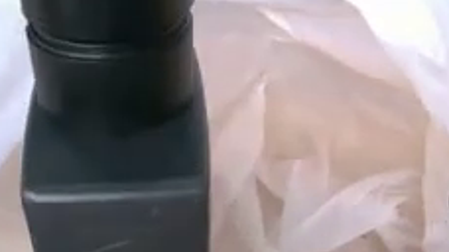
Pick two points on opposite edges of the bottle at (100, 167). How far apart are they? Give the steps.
True size ≈ 3.2 cm
Endpoints: (23, 171), (208, 163)
Size in pixels = sqrt((208 - 23)^2 + (171 - 163)^2) = 185 px
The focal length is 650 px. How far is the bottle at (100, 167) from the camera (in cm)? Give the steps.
Distance = focal length * true size / size in pixels = 650 * 3.2 / 185 = 11.2 cm
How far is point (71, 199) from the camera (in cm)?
10.7
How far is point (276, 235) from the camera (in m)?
0.23
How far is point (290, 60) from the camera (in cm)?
25.8
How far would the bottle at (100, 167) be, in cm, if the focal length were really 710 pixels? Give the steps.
Distance = focal length * true size / size in pixels = 710 * 3.2 / 185 = 12.3 cm
